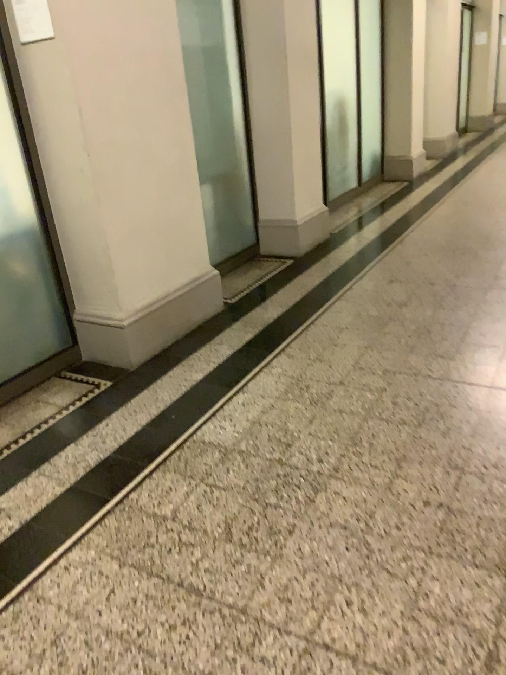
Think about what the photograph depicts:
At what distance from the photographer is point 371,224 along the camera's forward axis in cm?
493

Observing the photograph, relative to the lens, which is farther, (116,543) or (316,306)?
(316,306)

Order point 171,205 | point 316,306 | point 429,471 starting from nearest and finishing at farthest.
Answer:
point 429,471
point 171,205
point 316,306

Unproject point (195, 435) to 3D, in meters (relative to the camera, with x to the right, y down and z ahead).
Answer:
(-0.23, 0.42, 2.23)

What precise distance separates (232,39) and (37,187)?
6.65 feet

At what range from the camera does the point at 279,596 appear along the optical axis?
59.3 inches

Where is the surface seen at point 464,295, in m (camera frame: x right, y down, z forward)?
(1.24, -0.20, 3.27)

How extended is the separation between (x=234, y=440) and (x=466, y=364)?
3.72 feet

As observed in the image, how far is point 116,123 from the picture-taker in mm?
2654

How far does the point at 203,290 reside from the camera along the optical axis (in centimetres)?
337

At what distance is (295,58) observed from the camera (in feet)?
13.7

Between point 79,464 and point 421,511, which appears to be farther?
point 79,464

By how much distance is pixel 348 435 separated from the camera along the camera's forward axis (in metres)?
2.14

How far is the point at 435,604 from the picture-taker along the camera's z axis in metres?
1.44

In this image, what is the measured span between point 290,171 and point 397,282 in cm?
140

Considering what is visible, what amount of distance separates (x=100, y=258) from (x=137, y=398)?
720mm

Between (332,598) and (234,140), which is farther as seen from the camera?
(234,140)

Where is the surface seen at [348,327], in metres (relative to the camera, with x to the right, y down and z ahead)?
(0.52, -0.02, 3.02)

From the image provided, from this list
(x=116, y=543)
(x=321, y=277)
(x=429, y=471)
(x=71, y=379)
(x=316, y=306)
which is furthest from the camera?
(x=321, y=277)

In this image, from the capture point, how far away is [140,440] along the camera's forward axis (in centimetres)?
223

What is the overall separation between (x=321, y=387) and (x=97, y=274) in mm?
1240

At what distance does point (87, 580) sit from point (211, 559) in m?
0.36

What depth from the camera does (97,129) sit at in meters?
2.56
